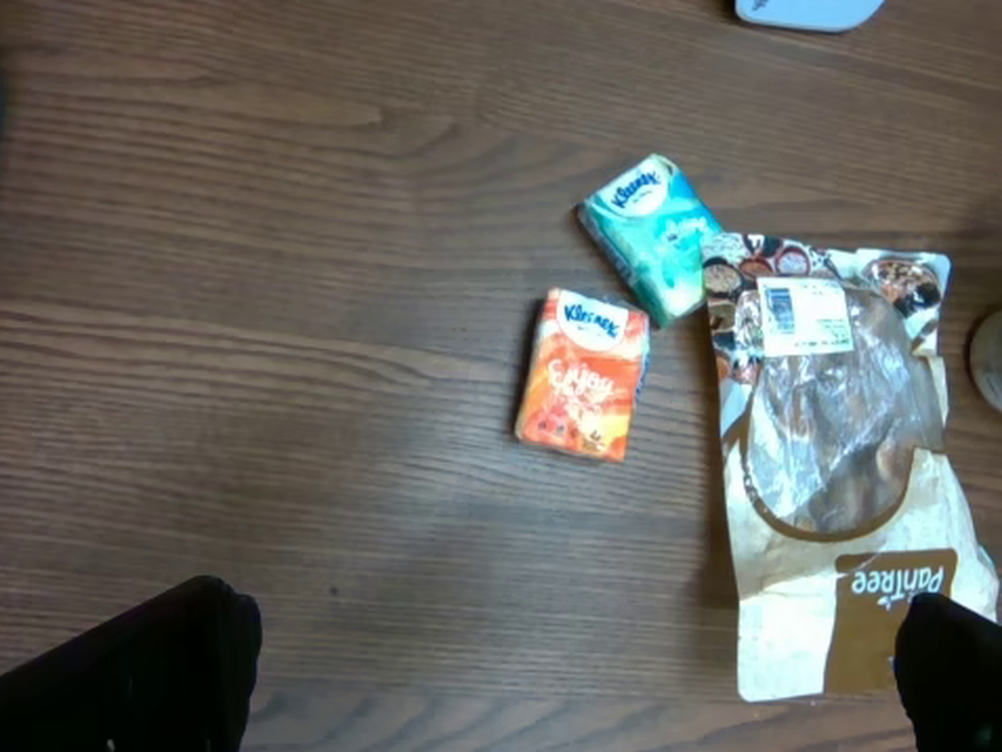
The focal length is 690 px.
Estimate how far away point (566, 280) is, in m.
0.354
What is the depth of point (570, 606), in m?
0.333
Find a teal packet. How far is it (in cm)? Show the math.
Position in the image: (650, 223)
Opposite edges: (618, 178), (703, 298)
Apparent size = √((703 - 618)² + (298 - 178)²) = 147 px
Actual size ≈ 7.4 cm
Depth = focal length × actual size / apparent size = 690 × 7.4 / 147 = 34.7 cm
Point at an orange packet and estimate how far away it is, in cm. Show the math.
Position in the image: (591, 353)
Opposite edges: (567, 450), (602, 301)
Apparent size = √((602 - 567)² + (450 - 301)²) = 153 px
Actual size ≈ 7.2 cm
Depth = focal length × actual size / apparent size = 690 × 7.2 / 153 = 32.5 cm
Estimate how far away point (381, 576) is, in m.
0.315
